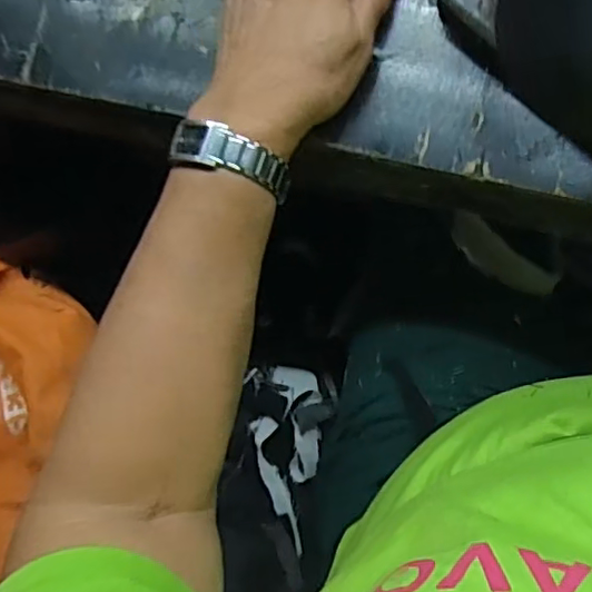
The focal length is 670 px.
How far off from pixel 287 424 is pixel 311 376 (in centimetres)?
4.7

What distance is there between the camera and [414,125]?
36.1cm

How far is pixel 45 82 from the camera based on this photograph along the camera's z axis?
0.422 metres

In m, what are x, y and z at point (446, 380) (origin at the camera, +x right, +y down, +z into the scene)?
(0.106, 0.058, 0.448)

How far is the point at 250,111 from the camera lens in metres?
0.334

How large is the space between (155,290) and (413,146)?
0.502 ft

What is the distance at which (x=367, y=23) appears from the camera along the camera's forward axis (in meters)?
0.352

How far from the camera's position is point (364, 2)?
13.88 inches

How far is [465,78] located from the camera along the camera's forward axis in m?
0.358

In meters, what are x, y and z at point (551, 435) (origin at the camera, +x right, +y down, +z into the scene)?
(0.140, 0.076, 0.343)

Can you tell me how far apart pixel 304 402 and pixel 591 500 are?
332 mm

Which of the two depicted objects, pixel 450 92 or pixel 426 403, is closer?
pixel 450 92

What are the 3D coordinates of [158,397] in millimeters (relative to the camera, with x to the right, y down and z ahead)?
(-59, 47, 325)

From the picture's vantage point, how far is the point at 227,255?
0.337m

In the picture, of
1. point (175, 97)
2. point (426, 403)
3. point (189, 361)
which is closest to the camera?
point (189, 361)

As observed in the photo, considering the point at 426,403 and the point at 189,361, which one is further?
the point at 426,403

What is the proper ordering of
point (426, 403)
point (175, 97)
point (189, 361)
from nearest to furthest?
point (189, 361) < point (175, 97) < point (426, 403)

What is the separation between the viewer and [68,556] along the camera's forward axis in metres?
0.279

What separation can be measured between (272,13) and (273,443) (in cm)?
35.7

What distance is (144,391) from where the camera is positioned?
1.055 ft

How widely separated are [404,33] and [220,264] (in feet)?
0.547

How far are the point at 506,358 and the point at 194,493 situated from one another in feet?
0.766

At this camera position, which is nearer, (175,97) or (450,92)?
(450,92)
